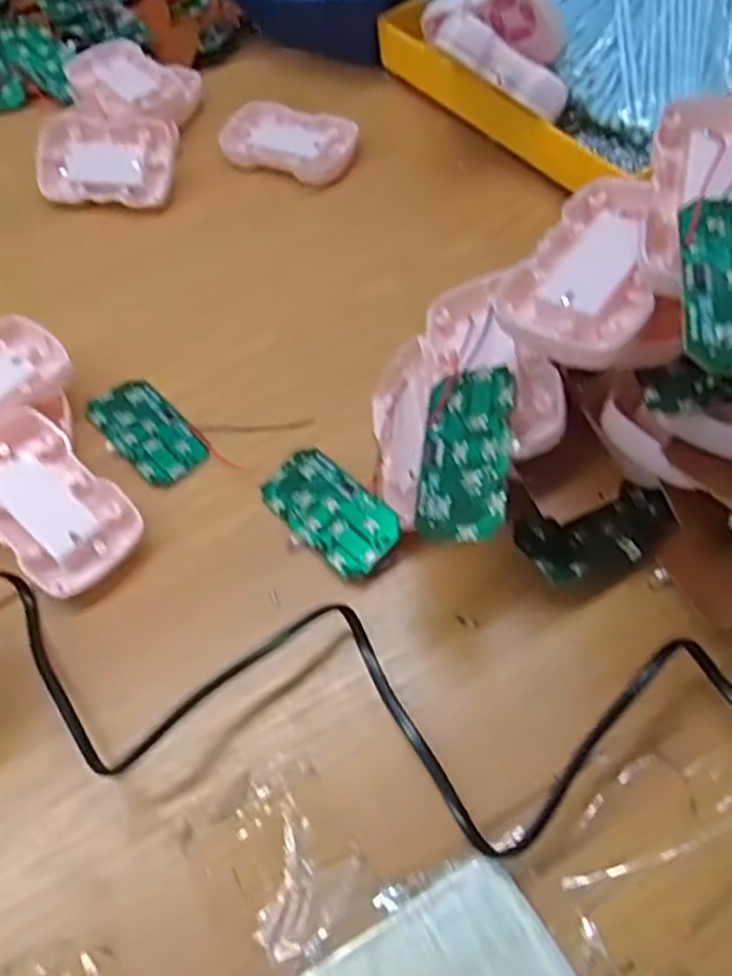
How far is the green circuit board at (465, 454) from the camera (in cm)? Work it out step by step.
Edge pixels: (473, 370), (458, 543)
Physical size ≈ 6.9 cm
Size in the image = √((473 − 458)² + (543 − 370)²) = 174 px
Focal length ≈ 760 px
Depth = focal length × physical size ÷ size in the image = 760 × 6.9 ÷ 174 = 30.1 cm
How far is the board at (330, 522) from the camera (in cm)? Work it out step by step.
Edge pixels: (277, 469), (386, 559)
Physical size ≈ 6.6 cm
Size in the image = √((386 − 277)² + (559 − 469)²) = 141 px
Depth = focal length × physical size ÷ size in the image = 760 × 6.6 ÷ 141 = 35.6 cm
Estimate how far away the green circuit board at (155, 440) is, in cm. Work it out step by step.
Edge pixels: (112, 387), (184, 478)
Physical size ≈ 6.0 cm
Size in the image = √((184 − 112)² + (478 − 387)²) = 116 px
Depth = focal length × physical size ÷ size in the image = 760 × 6.0 ÷ 116 = 39.3 cm
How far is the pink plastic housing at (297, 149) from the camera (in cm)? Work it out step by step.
Edge pixels: (220, 130), (354, 158)
Physical size ≈ 9.3 cm
Size in the image = √((354 − 220)² + (158 − 130)²) = 137 px
Depth = focal length × physical size ÷ size in the image = 760 × 9.3 ÷ 137 = 51.6 cm
